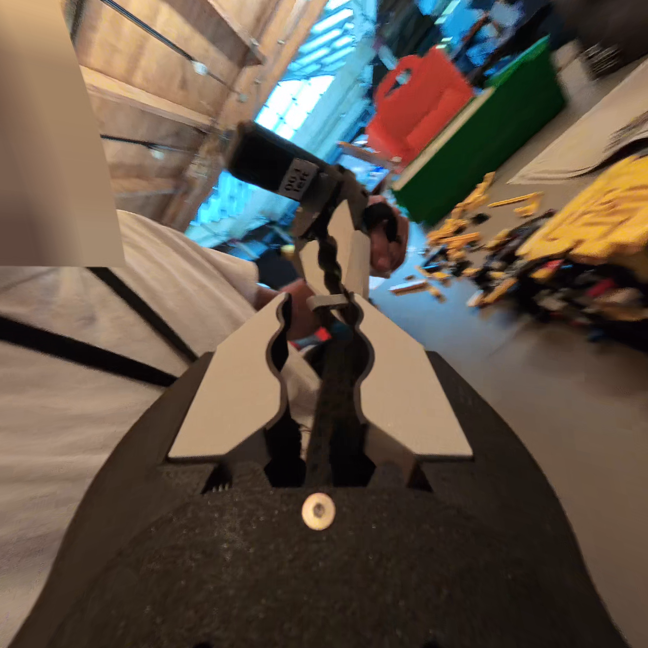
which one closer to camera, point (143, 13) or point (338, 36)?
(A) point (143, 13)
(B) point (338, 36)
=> A
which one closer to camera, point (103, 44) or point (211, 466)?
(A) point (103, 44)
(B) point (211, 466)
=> B
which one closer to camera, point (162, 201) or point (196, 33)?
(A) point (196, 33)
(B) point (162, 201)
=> A
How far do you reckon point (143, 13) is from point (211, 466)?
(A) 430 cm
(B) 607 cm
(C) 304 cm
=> A
